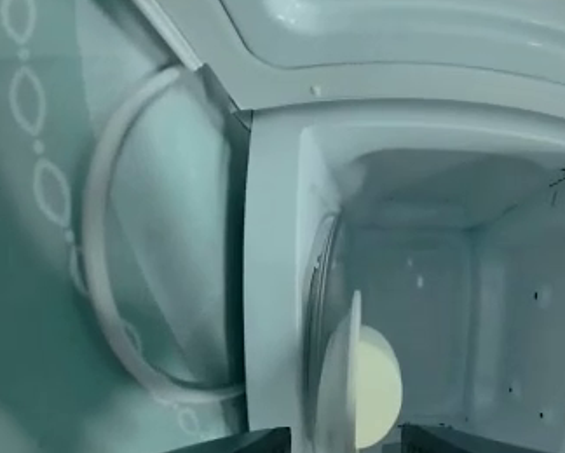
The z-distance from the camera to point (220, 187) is 0.151m.
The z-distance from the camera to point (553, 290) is 0.134m.
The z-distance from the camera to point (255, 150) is 0.145m.
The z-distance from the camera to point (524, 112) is 0.097m.
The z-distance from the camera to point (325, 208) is 0.178m.
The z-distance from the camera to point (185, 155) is 0.127m.
